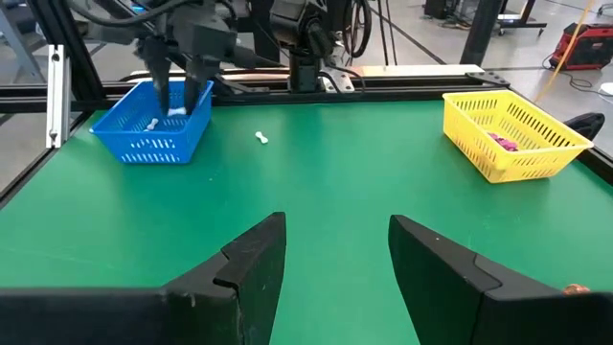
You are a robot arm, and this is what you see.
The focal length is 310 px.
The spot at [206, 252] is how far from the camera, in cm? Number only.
29.5
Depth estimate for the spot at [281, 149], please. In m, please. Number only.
0.433
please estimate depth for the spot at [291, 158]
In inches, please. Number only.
16.4
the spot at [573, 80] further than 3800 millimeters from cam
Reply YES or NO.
NO
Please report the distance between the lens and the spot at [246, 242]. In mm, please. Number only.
80
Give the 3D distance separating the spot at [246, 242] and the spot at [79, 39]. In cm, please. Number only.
54.8
